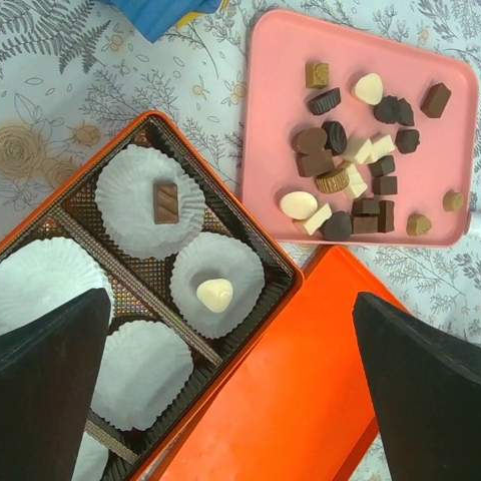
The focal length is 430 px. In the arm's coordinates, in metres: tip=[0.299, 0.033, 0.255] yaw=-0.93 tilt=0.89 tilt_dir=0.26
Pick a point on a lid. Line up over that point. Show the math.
Lid: pixel (283, 426)
Spot straight below the gripper: (123, 251)
Gap right in the image ≈ 0.170 m
Gap up in the image ≈ -0.195 m
Image right, in the arm's axes = (cos(yaw), sin(yaw)) = (cos(-0.93), sin(-0.93)) = (0.598, -0.802)
Image up, in the arm's axes = (-sin(yaw), cos(yaw)) = (0.802, 0.598)
Move = gap right × image right + gap up × image up = 0.170 × (0.598, -0.802) + (-0.195) × (0.802, 0.598) = (-0.055, -0.253) m
Target = tip + move = (0.299, 0.033) + (-0.055, -0.253) = (0.244, -0.220) m
Distance to move = √((-0.055)² + (-0.253)²) = 0.259 m
Lined up before moving (within 0.02 m)? 0.259 ≥ 0.02, so no
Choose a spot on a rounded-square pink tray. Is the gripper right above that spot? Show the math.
Rounded-square pink tray: pixel (295, 39)
Spot straight below the gripper: (123, 251)
Gap right in the image ≈ 0.172 m
Gap up in the image ≈ 0.205 m
Image right, in the arm's axes = (cos(yaw), sin(yaw)) = (cos(-0.93), sin(-0.93)) = (0.598, -0.802)
Image up, in the arm's axes = (-sin(yaw), cos(yaw)) = (0.802, 0.598)
Move = gap right × image right + gap up × image up = 0.172 × (0.598, -0.802) + 0.205 × (0.802, 0.598) = (0.267, -0.015) m
Target = tip + move = (0.299, 0.033) + (0.267, -0.015) = (0.566, 0.018) m
Distance to move = √(0.267² + (-0.015)²) = 0.267 m
Lined up (within 0.02 m)? 0.267 ≥ 0.02, so no
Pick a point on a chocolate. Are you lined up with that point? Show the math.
Chocolate: pixel (324, 102)
Spot straight below the gripper: (123, 251)
Gap right in the image ≈ 0.196 m
Gap up in the image ≈ 0.142 m
Image right, in the arm's axes = (cos(yaw), sin(yaw)) = (cos(-0.93), sin(-0.93)) = (0.598, -0.802)
Image up, in the arm's axes = (-sin(yaw), cos(yaw)) = (0.802, 0.598)
Move = gap right × image right + gap up × image up = 0.196 × (0.598, -0.802) + 0.142 × (0.802, 0.598) = (0.231, -0.072) m
Target = tip + move = (0.299, 0.033) + (0.231, -0.072) = (0.530, -0.039) m
Distance to move = √(0.231² + (-0.072)²) = 0.242 m
Lined up (within 0.02 m)? 0.242 ≥ 0.02, so no
